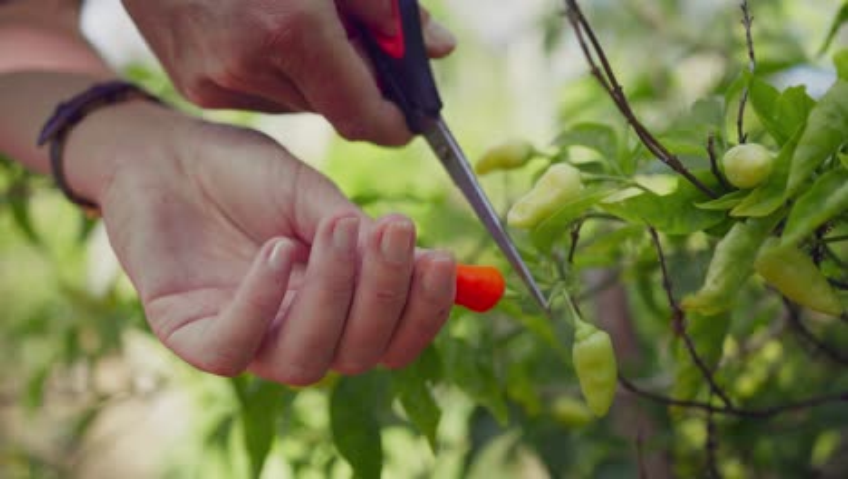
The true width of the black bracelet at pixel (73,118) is 5.3 cm.
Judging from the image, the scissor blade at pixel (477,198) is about 9.0 cm long.
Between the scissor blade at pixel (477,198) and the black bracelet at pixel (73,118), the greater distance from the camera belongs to the black bracelet.
